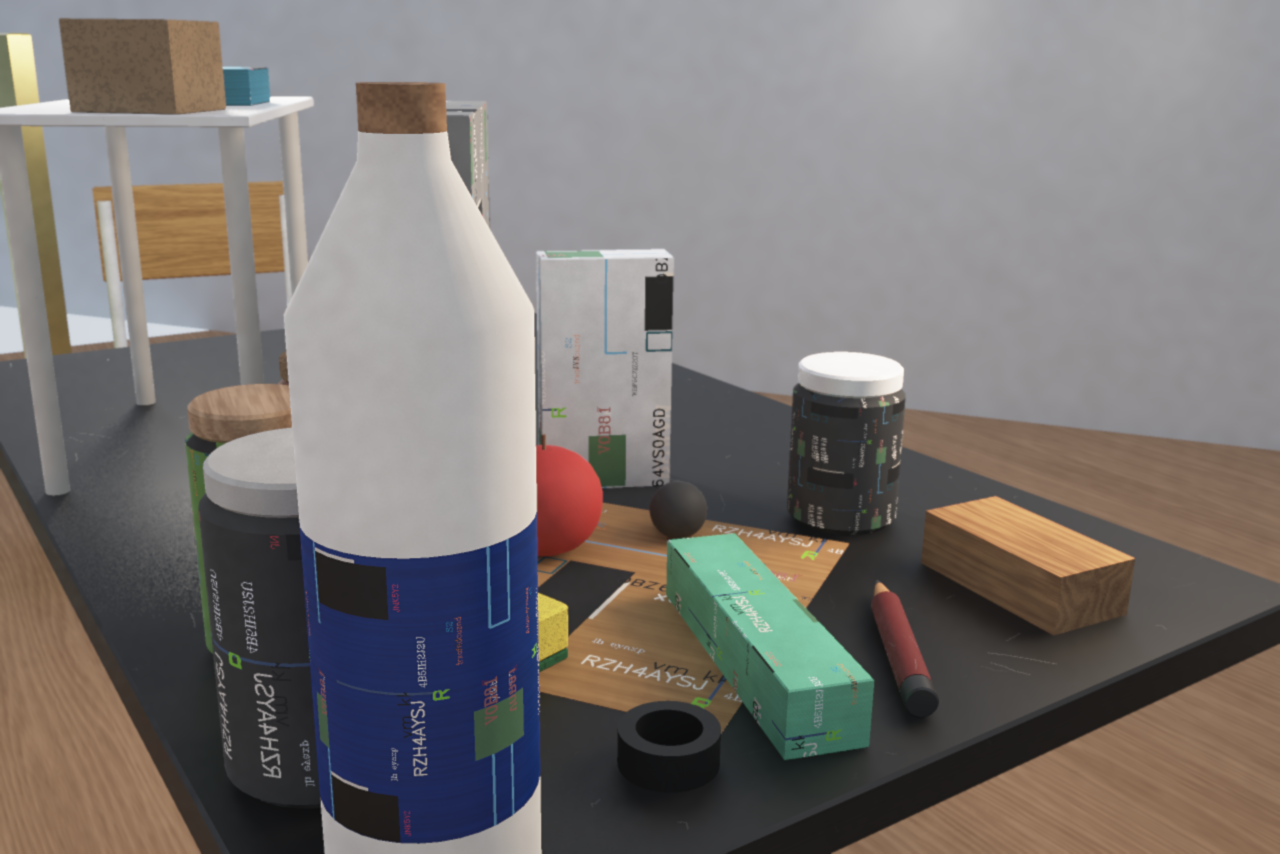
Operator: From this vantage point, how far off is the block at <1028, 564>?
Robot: Looks like 71.7 cm.
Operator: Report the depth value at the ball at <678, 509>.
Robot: About 81.5 cm.
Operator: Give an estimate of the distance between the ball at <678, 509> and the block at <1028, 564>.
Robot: Looks like 22.8 cm.
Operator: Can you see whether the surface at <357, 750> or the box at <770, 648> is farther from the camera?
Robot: It's the box at <770, 648>.
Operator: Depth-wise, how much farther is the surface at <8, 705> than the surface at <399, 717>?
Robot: It's 175.9 cm farther away.
